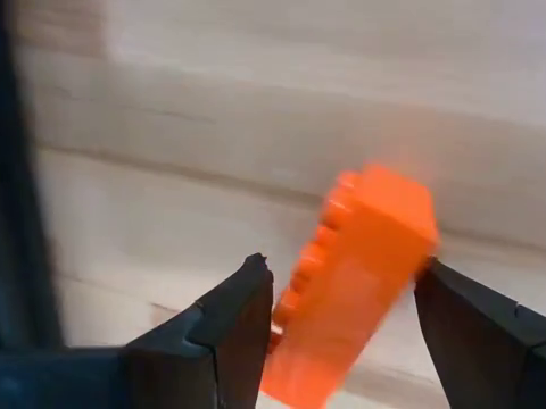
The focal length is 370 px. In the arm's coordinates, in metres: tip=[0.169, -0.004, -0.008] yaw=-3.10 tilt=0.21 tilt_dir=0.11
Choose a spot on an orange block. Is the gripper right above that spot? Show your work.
Orange block: pixel (367, 251)
Going straight down, the gripper lands at: (345, 272)
Error right in the picture ≈ 0.007 m
Error up in the picture ≈ 0.018 m
Picture right, in the arm's axes = (cos(yaw), sin(yaw)) = (cos(-3.10), sin(-3.10)) = (-0.999, -0.042)
Picture up, in the arm's axes = (-sin(yaw), cos(yaw)) = (0.042, -0.999)
Move = error right × picture right + error up × picture up = 0.007 × (-0.999, -0.042) + 0.018 × (0.042, -0.999) = (-0.006, -0.018) m
Goal = tip + move = (0.169, -0.004) + (-0.006, -0.018) = (0.163, -0.022) m
Length of the move = √((-0.006)² + (-0.018)²) = 0.019 m
Lined up (within 0.02 m)? 0.019 < 0.02, so yes
